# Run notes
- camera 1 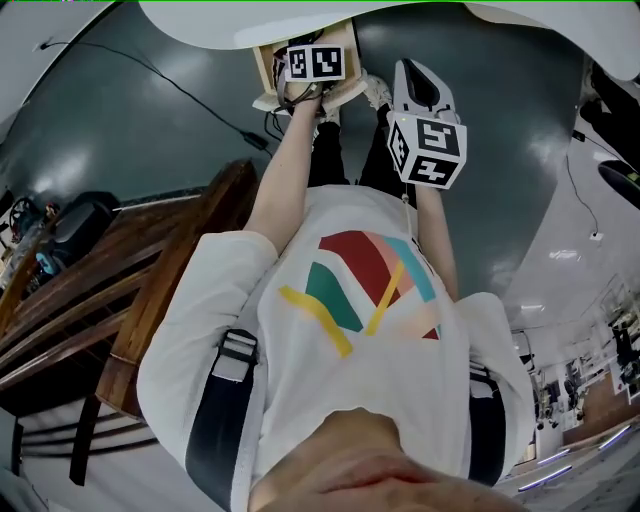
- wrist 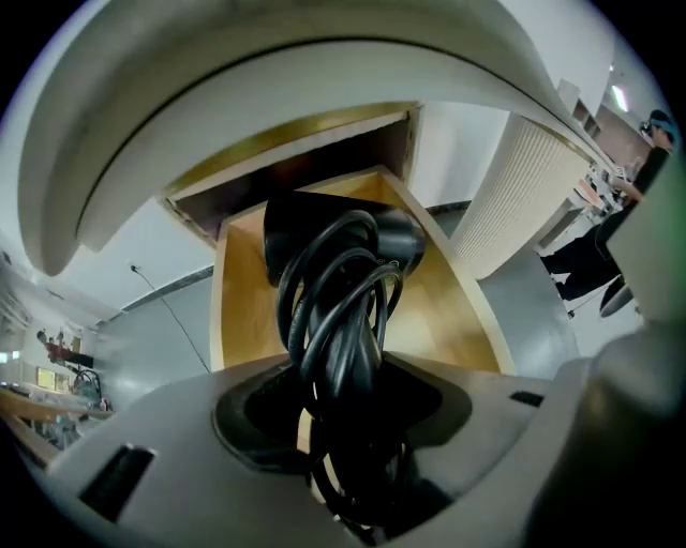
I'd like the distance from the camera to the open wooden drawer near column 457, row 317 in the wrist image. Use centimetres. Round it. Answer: 13
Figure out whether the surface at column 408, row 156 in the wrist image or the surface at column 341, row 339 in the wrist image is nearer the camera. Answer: surface at column 341, row 339 in the wrist image
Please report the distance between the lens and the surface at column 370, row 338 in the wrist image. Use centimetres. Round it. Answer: 9
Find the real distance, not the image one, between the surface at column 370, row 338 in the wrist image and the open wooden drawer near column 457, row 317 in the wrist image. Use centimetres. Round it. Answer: 9
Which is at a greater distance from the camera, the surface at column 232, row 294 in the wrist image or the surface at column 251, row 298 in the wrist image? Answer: surface at column 251, row 298 in the wrist image
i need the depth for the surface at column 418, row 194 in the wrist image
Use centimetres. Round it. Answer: 77
